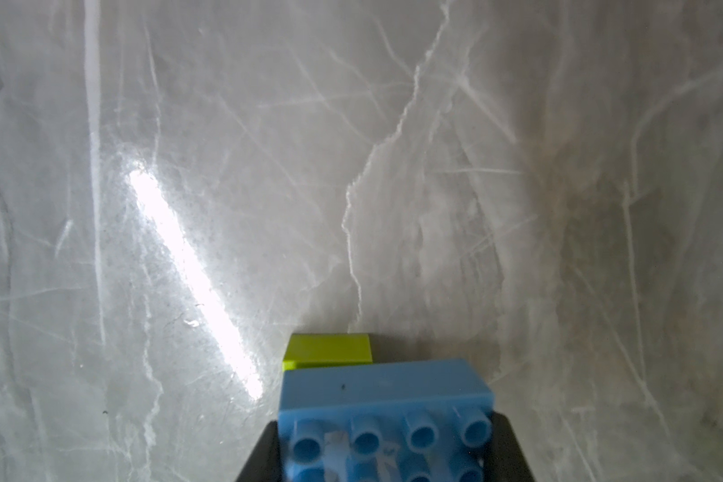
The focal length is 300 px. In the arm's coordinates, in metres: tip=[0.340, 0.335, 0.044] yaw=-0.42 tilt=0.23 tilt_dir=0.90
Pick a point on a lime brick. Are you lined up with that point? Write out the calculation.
Lime brick: at (328, 351)
Spot straight below the gripper: (351, 439)
Gap right in the picture ≈ -0.008 m
Gap up in the picture ≈ 0.017 m
Picture right, in the arm's axes = (cos(yaw), sin(yaw)) = (cos(-0.42), sin(-0.42)) = (0.913, -0.408)
Picture up, in the arm's axes = (-sin(yaw), cos(yaw)) = (0.408, 0.913)
Move = gap right × picture right + gap up × picture up = -0.008 × (0.913, -0.408) + 0.017 × (0.408, 0.913) = (0.000, 0.019) m
Goal = tip + move = (0.340, 0.335) + (0.000, 0.019) = (0.340, 0.354) m
Distance to move = √(0.000² + 0.019²) = 0.019 m
Lined up (within 0.02 m)? 0.019 < 0.02, so yes
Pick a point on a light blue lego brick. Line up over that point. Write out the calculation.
Light blue lego brick: at (387, 391)
Spot straight below the gripper: (351, 439)
Gap right in the picture ≈ 0.011 m
Gap up in the picture ≈ 0.018 m
Picture right, in the arm's axes = (cos(yaw), sin(yaw)) = (cos(-0.42), sin(-0.42)) = (0.913, -0.408)
Picture up, in the arm's axes = (-sin(yaw), cos(yaw)) = (0.408, 0.913)
Move = gap right × picture right + gap up × picture up = 0.011 × (0.913, -0.408) + 0.018 × (0.408, 0.913) = (0.017, 0.012) m
Goal = tip + move = (0.340, 0.335) + (0.017, 0.012) = (0.357, 0.347) m
Distance to move = √(0.017² + 0.012²) = 0.021 m
Lined up already (within 0.02 m)? 0.021 ≥ 0.02, so no
